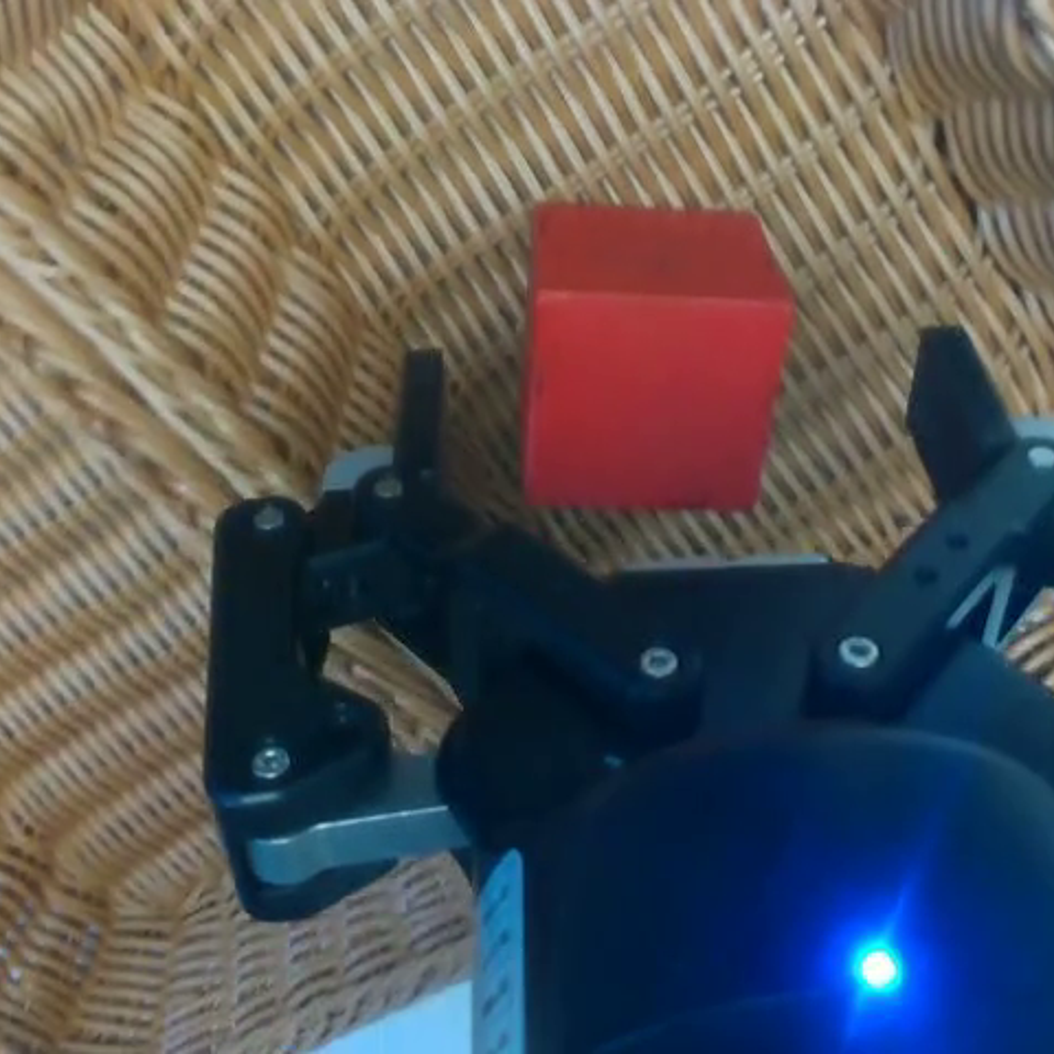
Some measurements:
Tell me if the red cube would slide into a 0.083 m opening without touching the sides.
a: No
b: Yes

b

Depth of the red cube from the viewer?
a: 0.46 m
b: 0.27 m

b

